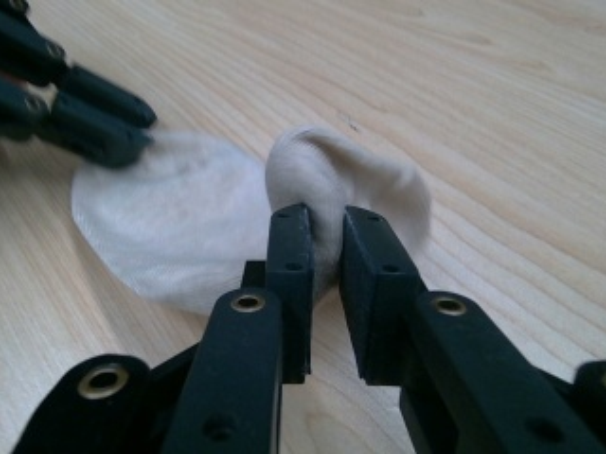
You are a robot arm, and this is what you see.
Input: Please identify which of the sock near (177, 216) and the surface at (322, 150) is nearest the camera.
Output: The surface at (322, 150) is closest.
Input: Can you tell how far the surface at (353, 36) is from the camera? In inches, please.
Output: It's about 10.0 in away.
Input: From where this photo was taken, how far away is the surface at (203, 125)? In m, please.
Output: Roughly 0.208 m from the viewpoint.
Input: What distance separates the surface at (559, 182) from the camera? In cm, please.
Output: Looks like 18.2 cm.
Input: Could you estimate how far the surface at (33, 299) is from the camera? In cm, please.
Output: Close to 15.1 cm.
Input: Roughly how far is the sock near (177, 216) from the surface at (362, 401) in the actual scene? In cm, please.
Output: I'd say 9.9 cm.
